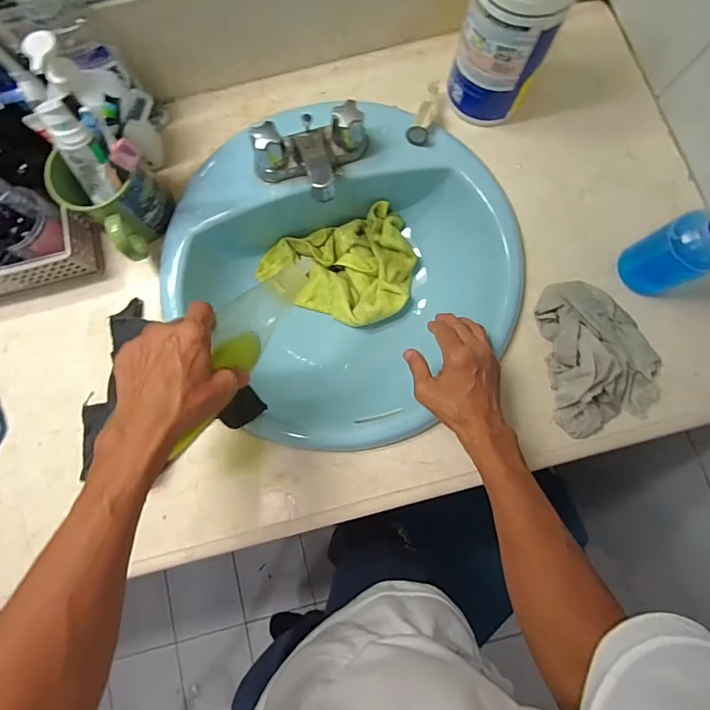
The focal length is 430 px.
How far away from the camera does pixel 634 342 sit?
52.7 cm

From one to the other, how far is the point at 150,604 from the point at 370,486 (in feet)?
3.661

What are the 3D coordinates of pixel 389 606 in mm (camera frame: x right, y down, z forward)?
(40, 289, 531)

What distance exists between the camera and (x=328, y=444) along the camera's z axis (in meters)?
0.534

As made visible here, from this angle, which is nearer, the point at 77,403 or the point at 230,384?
the point at 230,384

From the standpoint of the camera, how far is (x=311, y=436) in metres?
0.537

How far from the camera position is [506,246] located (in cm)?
54.0

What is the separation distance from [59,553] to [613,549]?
121.5 cm

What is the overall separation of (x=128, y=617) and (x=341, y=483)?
44.21 inches

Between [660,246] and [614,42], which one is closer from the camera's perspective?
[660,246]

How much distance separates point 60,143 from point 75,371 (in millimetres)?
276

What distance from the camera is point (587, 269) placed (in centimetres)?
55.9

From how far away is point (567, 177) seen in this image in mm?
569

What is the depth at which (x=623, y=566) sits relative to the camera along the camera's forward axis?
109.9 cm

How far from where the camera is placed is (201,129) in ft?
1.913

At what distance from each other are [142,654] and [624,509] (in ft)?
4.365

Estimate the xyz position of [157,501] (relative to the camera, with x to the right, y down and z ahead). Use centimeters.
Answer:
(-23.7, 17.3, 52.9)

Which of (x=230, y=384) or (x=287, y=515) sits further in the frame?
(x=287, y=515)

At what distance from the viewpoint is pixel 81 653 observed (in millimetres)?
275

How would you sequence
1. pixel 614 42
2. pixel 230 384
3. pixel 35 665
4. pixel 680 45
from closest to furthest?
pixel 35 665
pixel 230 384
pixel 680 45
pixel 614 42

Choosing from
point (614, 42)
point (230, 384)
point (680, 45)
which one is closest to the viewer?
point (230, 384)

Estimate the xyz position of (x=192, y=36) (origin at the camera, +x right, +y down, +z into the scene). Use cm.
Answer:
(-20.9, -40.9, 51.2)

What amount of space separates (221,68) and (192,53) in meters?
0.045
